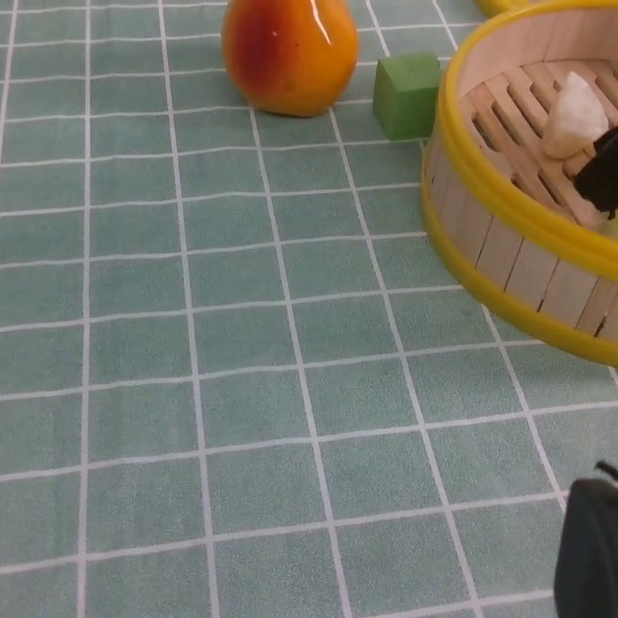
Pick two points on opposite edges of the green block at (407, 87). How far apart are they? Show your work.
Actual size ~ 4.8 cm
Edge pixels: (407, 54), (407, 139)
Size in pixels = 139 - 54 = 85 px
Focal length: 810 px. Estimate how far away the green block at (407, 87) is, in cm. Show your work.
Depth = focal length * actual size / size in pixels = 810 * 4.8 / 85 = 45.7 cm
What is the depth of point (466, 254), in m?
0.40
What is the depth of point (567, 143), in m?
0.42
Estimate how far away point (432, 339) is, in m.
0.40
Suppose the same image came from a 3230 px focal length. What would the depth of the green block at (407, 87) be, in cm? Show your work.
Depth = focal length * actual size / size in pixels = 3230 * 4.8 / 85 = 182.4 cm
